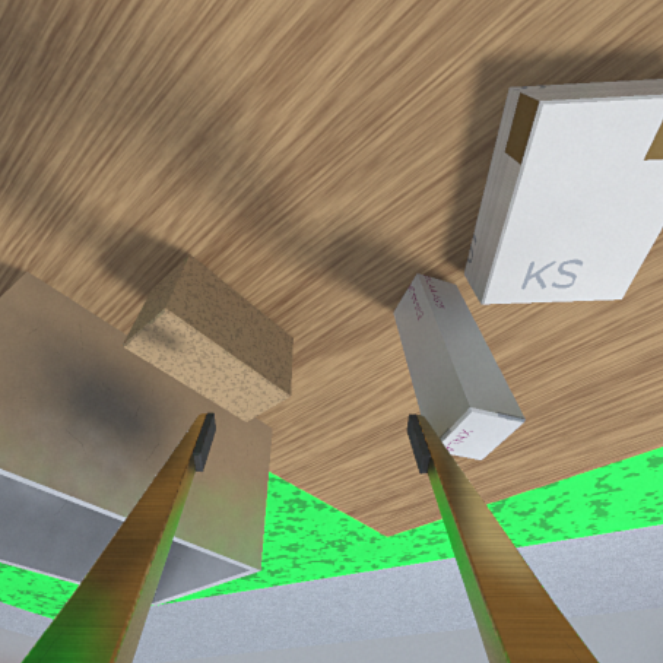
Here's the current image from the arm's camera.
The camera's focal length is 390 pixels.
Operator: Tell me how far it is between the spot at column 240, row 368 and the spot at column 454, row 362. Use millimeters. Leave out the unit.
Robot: 79
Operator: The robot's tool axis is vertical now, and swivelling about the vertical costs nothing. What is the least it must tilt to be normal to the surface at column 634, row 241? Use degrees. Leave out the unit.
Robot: 0
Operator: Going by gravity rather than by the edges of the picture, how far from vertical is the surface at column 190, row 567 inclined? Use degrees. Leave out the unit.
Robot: 0
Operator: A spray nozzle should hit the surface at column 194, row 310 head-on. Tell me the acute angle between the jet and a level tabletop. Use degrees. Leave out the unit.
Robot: 0
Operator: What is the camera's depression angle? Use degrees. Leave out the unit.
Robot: 48
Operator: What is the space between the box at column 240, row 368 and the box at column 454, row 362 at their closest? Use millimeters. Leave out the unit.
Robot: 50
